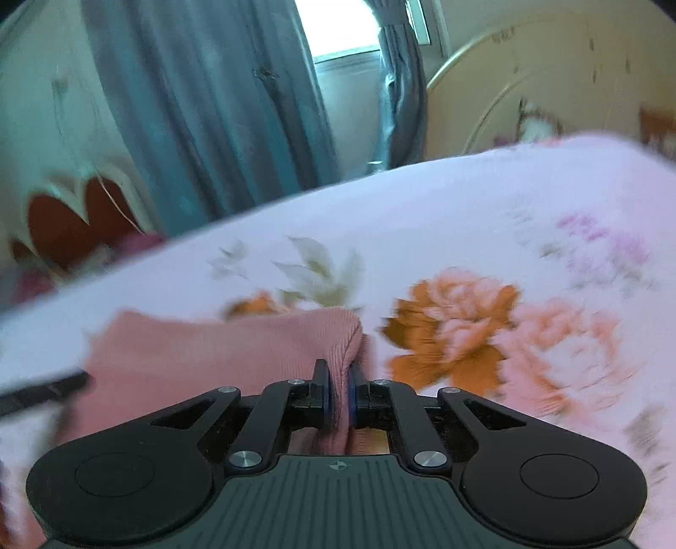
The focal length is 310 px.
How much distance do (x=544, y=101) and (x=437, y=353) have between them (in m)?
1.283

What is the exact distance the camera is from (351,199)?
13.96 inches

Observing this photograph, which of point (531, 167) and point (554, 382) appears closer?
point (554, 382)

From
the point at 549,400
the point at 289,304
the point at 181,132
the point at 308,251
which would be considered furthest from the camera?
the point at 181,132

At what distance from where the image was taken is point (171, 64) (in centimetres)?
80.6

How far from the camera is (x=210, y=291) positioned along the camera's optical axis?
0.295 m

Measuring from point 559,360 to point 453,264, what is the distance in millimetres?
113

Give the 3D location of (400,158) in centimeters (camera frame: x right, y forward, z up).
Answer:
(21.7, 102.7, 47.0)

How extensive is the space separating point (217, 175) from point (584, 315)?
1.233 meters

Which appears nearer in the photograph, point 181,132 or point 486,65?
point 486,65

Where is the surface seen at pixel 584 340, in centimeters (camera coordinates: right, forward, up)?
(15.2, 15.0, -3.0)

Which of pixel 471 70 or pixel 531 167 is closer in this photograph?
pixel 531 167

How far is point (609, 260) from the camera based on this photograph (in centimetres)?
18.4

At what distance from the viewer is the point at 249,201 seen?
47.00 inches

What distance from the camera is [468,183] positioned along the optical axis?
32.3 cm

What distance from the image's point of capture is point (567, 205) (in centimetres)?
24.8

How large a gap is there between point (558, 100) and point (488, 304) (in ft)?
4.190

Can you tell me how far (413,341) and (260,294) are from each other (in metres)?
0.143

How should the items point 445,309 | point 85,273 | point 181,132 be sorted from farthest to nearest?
point 85,273 → point 181,132 → point 445,309

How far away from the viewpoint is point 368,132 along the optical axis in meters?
1.070

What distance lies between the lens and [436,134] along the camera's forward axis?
1018mm

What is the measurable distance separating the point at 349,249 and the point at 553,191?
235 mm

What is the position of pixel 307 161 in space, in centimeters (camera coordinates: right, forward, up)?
(-11.2, 105.9, 46.9)
